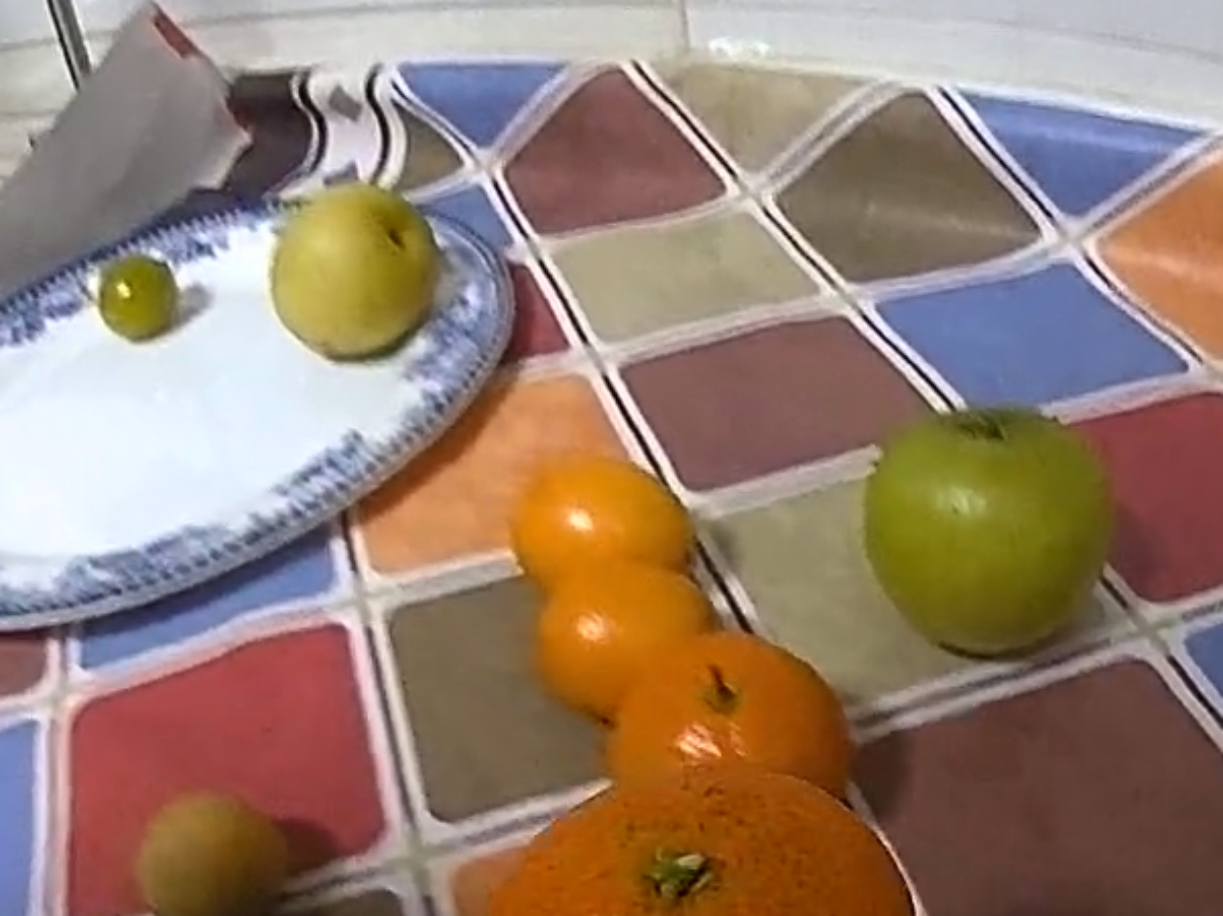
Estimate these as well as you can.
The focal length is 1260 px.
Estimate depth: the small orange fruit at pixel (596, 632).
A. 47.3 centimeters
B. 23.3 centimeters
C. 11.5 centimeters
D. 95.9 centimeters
B.
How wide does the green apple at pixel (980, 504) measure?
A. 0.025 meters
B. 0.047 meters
B.
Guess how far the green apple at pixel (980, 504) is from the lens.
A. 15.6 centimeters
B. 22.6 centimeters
B.
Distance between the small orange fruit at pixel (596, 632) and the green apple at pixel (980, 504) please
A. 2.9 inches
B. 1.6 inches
A.
